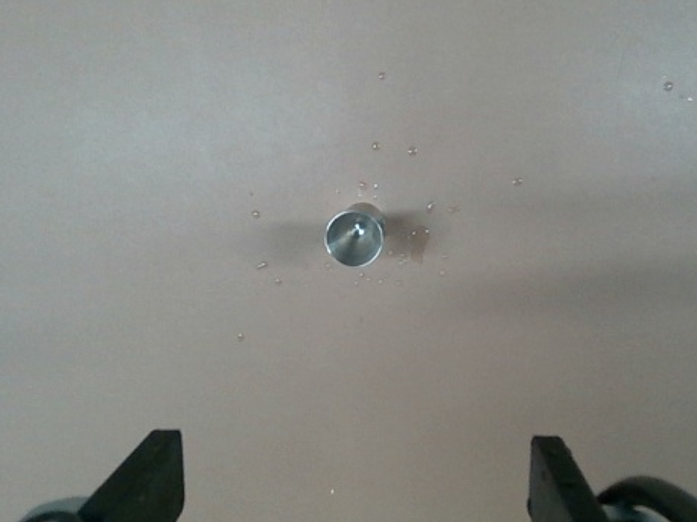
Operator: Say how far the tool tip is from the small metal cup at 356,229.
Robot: 0.355 m from the fingertips.
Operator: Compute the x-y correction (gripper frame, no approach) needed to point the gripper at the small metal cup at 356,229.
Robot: It's 0.023 m left and 0.043 m up in the gripper's frame.
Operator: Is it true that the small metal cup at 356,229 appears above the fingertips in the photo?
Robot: Yes.
